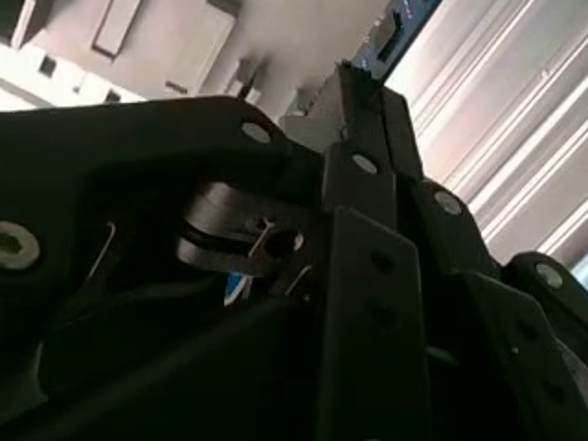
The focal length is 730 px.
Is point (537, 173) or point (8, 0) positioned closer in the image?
point (8, 0)

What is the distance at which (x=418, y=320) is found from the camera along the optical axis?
0.299ft

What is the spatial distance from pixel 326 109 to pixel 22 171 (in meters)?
0.082

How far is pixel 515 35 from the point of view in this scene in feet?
1.247

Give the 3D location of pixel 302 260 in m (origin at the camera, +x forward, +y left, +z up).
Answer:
(0.107, -0.001, -0.006)

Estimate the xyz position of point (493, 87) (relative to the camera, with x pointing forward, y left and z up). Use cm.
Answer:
(39.8, -11.1, 7.4)

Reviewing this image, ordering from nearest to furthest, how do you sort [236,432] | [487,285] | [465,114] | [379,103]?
[236,432] → [487,285] → [379,103] → [465,114]

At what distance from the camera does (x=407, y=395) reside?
80 millimetres

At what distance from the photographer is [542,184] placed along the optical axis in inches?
17.09

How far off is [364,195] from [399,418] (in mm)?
47

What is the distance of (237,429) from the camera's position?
0.241ft

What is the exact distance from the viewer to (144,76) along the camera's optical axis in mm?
400

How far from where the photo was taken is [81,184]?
8.8 cm

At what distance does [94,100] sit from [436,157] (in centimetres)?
20.2

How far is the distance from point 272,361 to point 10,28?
1.078ft

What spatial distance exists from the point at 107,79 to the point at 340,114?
28.9 cm

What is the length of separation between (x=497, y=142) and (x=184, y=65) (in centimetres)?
18.3

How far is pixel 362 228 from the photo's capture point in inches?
4.05

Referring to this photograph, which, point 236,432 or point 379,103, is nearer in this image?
point 236,432

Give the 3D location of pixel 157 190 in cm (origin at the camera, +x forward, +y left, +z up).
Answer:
(10.3, 1.9, 0.4)

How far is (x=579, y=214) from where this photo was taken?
17.54 inches

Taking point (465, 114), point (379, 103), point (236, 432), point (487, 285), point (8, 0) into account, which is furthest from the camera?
point (465, 114)

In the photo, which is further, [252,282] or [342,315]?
[252,282]
